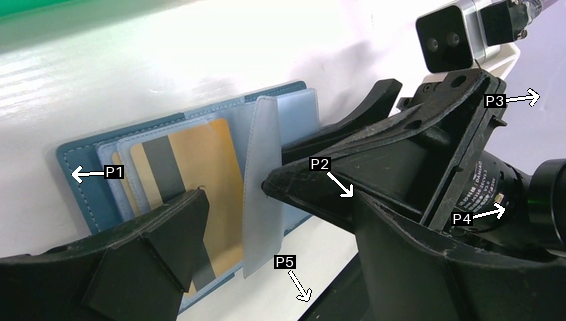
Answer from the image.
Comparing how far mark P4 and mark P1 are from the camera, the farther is mark P4.
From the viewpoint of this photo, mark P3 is 49.1 cm away.
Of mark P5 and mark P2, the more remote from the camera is mark P5.
